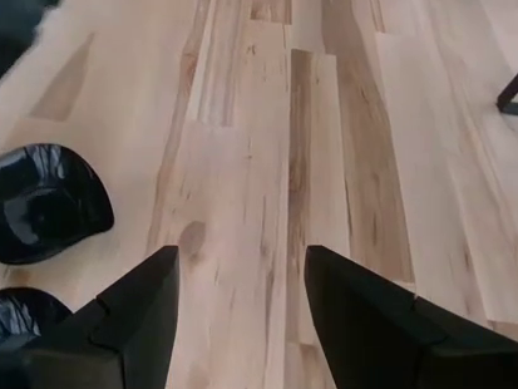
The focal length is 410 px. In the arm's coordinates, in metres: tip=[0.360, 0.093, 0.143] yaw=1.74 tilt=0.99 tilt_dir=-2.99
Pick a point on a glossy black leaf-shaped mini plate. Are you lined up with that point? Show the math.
Glossy black leaf-shaped mini plate: pixel (30, 196)
Spot straight below the gripper: (222, 381)
Offset right in the image ≈ -0.132 m
Offset up in the image ≈ 0.114 m
Image right, in the arm's axes = (cos(yaw), sin(yaw)) = (cos(1.74), sin(1.74)) = (-0.168, 0.986)
Image up, in the arm's axes = (-sin(yaw), cos(yaw)) = (-0.986, -0.168)
Move = offset right × image right + offset up × image up = -0.132 × (-0.168, 0.986) + 0.114 × (-0.986, -0.168) = (-0.090, -0.149) m
New position = tip + move = (0.360, 0.093) + (-0.090, -0.149) = (0.270, -0.056) m
Length of the move = √((-0.090)² + (-0.149)²) = 0.174 m
Lined up (within 0.02 m)? 0.174 ≥ 0.02, so no
